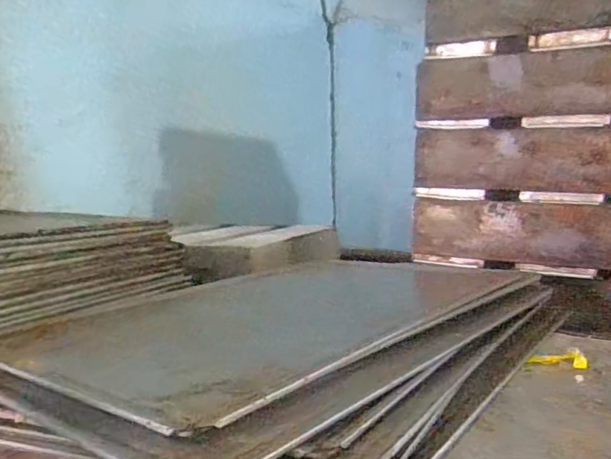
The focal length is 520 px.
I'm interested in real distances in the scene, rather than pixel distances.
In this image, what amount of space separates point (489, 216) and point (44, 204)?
0.73 meters

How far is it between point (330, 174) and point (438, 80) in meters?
1.14

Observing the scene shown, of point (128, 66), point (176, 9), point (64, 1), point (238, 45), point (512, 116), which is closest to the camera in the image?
point (512, 116)

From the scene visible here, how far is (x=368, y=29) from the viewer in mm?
1731

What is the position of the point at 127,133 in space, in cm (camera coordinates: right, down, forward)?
(-31.8, -16.8, 109.1)

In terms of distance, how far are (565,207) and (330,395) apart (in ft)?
1.45

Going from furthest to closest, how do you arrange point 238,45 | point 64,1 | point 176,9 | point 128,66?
1. point 238,45
2. point 176,9
3. point 128,66
4. point 64,1

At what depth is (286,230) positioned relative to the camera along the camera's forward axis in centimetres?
99.8

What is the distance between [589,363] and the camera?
0.39 m

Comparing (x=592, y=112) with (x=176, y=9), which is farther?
(x=176, y=9)

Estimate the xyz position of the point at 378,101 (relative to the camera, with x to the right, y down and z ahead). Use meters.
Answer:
(0.255, -0.403, 1.734)

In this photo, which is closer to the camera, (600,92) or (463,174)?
(600,92)

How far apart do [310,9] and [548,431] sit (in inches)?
64.31

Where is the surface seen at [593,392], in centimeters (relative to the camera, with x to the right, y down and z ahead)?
(21.6, 12.0, 34.2)

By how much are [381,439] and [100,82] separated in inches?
37.12

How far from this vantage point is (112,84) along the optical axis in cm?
106.5

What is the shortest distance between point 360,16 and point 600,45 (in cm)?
122.2

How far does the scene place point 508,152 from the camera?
2.152ft

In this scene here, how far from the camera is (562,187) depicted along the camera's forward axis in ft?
2.02

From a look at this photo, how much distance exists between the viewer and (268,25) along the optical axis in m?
1.69

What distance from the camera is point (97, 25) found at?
108.5 centimetres

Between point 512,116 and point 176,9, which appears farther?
point 176,9

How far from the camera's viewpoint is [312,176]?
1.85 m
